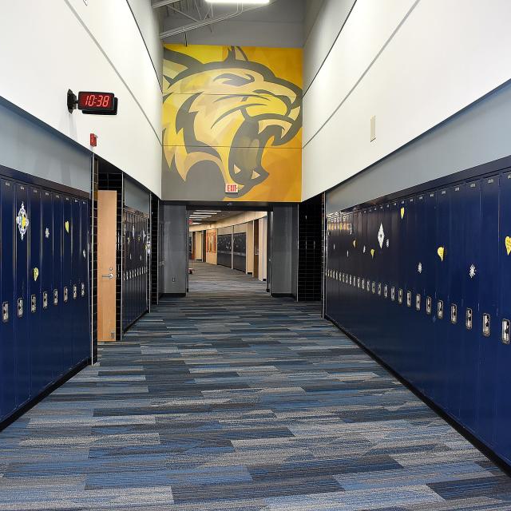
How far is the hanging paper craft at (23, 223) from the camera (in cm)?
421.5
